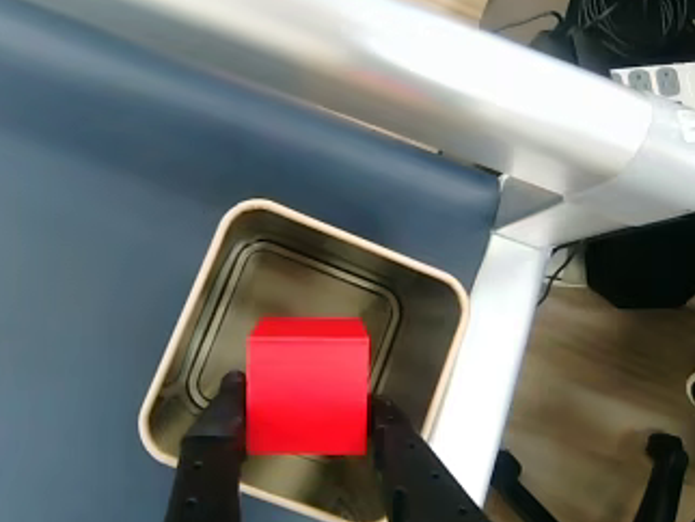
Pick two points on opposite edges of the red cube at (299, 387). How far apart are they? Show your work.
Real size ~ 3.4 cm
Edge pixels: (247, 387), (370, 387)
Size in pixels = 370 - 247 = 123 px
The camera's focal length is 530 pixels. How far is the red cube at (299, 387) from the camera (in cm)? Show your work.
Depth = focal length * real size / size in pixels = 530 * 3.4 / 123 = 14.7 cm
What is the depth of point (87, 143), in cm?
25.1
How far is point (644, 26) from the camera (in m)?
0.533
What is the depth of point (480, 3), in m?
0.894
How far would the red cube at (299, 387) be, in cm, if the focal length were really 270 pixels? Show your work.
Depth = focal length * real size / size in pixels = 270 * 3.4 / 123 = 7.5 cm
